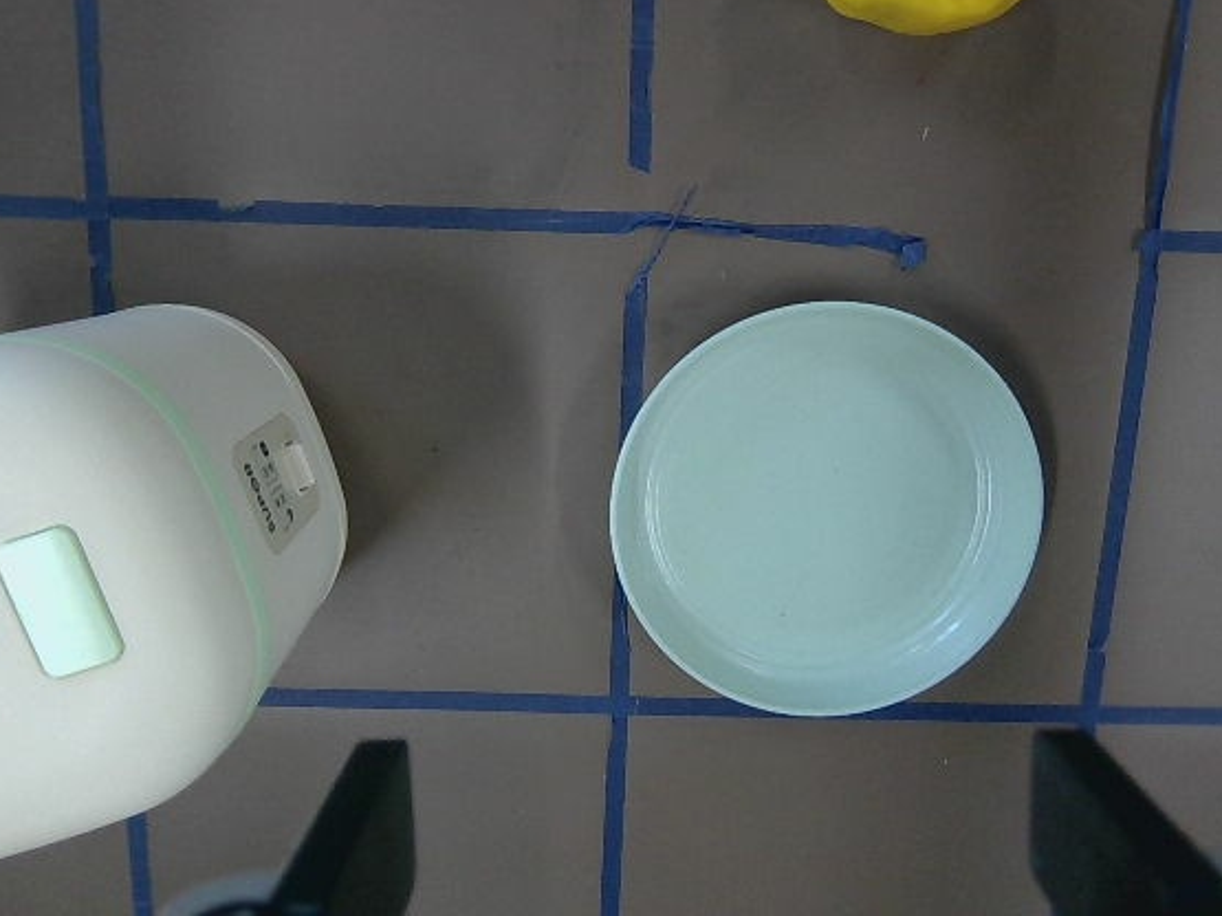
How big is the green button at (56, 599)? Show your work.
True size ≈ 4.3 cm
Endpoints: (30, 536), (86, 668)
Size in the image = √((86 − 30)² + (668 − 536)²) = 143 px
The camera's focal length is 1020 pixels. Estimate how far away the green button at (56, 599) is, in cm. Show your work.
Distance from the camera = focal length × true size ÷ size in the image = 1020 × 4.3 ÷ 143 = 30.7 cm
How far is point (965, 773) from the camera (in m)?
0.52
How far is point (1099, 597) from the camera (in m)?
0.51
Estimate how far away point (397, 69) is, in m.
0.45
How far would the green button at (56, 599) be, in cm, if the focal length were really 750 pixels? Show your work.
Distance from the camera = focal length × true size ÷ size in the image = 750 × 4.3 ÷ 143 = 22.6 cm
